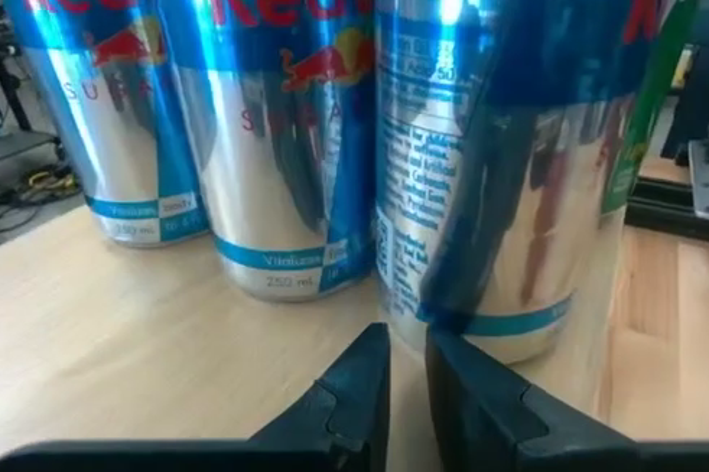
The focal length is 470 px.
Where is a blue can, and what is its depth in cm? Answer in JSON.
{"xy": [510, 78], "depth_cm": 7.2}
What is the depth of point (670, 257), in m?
0.397
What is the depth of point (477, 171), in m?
0.083
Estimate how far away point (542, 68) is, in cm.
7.1
